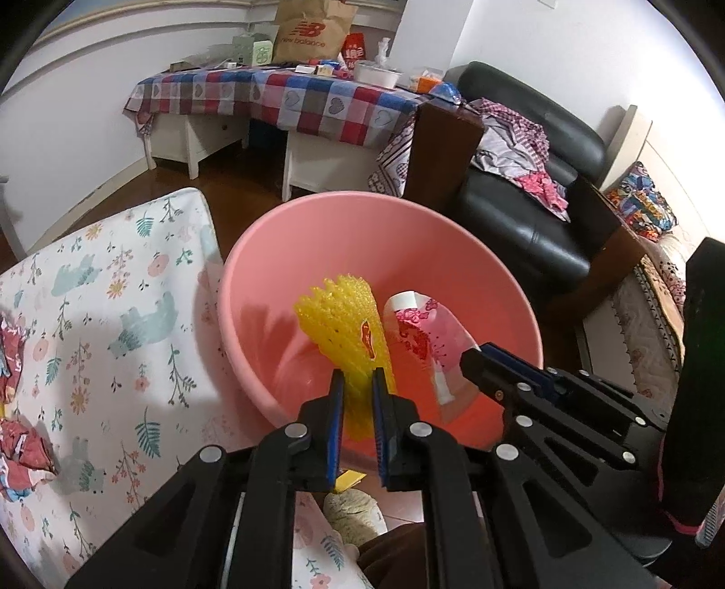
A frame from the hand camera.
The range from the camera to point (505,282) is 211 mm.
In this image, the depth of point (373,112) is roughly 656 mm.
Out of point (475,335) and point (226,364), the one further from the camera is point (475,335).
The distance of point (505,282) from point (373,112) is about 705 mm.
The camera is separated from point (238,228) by 896 mm.
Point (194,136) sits 884 mm from the camera.
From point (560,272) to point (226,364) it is 940 mm.
